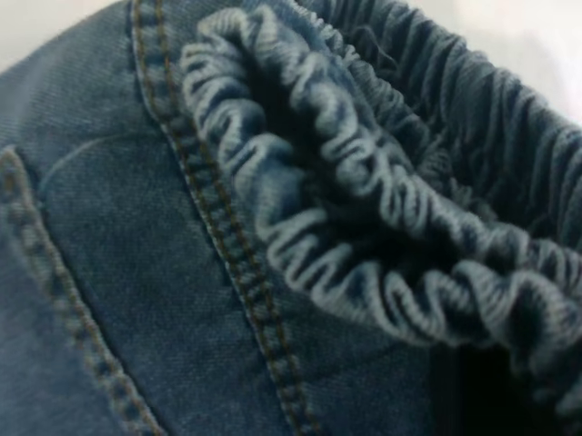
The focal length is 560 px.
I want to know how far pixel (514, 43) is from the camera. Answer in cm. 44.8cm from the camera.
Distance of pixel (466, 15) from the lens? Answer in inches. Looks like 17.1in.
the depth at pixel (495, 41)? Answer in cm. I'd say 44.1cm.
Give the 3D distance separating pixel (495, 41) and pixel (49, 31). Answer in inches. Roughly 12.7in.
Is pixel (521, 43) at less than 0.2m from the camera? no
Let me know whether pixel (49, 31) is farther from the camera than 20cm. yes
